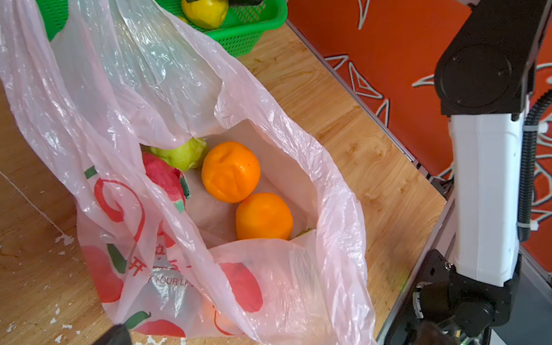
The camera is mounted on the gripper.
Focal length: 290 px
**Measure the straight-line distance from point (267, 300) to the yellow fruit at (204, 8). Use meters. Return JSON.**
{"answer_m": 0.381}

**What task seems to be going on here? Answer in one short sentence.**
Fruit seems to be getting moved between a plastic bag and a green basket.

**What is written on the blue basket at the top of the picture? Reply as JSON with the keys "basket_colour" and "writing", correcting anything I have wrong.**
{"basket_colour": "green, not blue", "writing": "none visible"}

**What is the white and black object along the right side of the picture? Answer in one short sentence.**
It is a jointed robot arm with a black cable running along it.

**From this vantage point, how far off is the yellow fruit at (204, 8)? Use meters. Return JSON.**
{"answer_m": 0.421}

